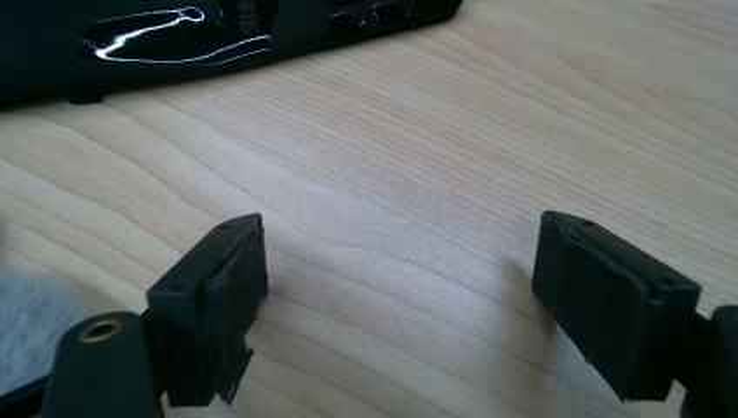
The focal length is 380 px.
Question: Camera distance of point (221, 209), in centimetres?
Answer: 11.6cm from the camera.

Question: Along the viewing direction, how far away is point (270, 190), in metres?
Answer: I'd estimate 0.120m.

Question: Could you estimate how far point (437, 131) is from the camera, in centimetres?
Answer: About 13.2cm.

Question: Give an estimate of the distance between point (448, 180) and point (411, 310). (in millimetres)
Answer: Best guess: 44mm.

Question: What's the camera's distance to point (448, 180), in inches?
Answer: Looks like 4.8in.

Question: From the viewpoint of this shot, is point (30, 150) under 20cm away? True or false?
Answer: true

